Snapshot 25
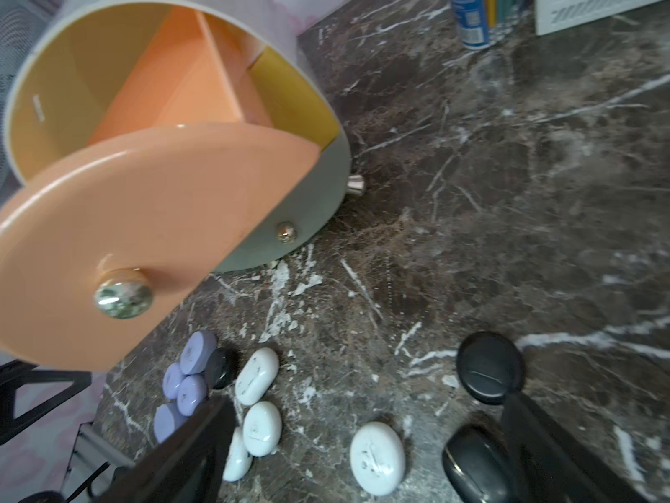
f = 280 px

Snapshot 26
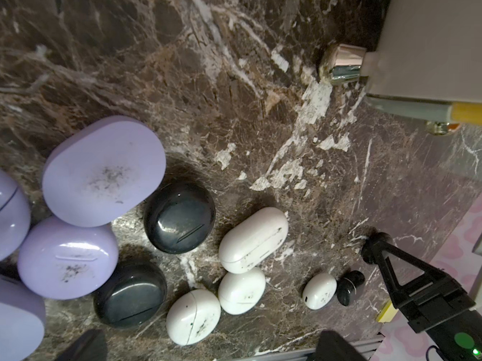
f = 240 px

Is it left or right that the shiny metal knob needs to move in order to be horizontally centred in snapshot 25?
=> right
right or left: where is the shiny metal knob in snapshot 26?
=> right
